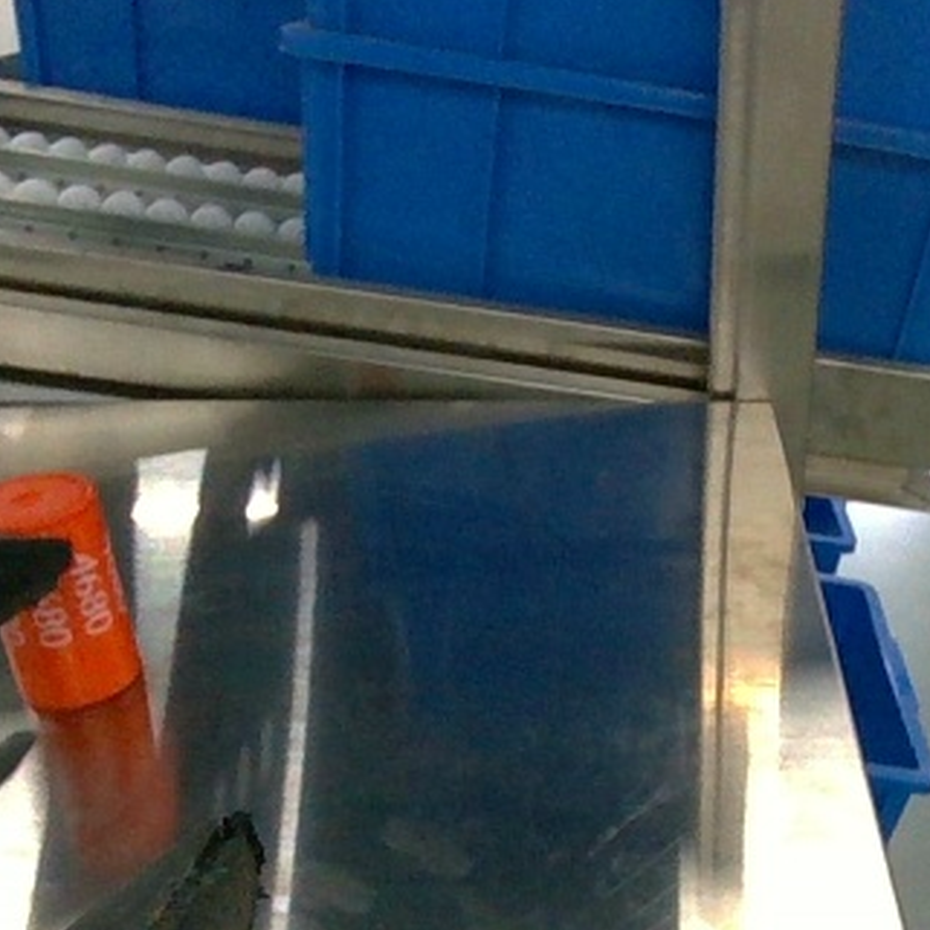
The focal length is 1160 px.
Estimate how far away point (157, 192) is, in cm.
102.8
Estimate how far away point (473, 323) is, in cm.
78.0
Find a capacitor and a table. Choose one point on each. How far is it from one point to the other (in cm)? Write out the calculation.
Capacitor: at (76, 627), depth ≈ 44.7 cm
Table: at (540, 827), depth ≈ 40.8 cm
Difference across the image ≈ 19.4 cm
Depth difference = 44.7 − 40.8 = 3.9 cm
Straight-line distance = √(difference across the image² + depth difference²) = √(19.4² + 3.9²) = 19.8 cm
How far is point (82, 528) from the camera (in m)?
0.435
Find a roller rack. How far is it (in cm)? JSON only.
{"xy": [105, 172], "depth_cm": 104.2}
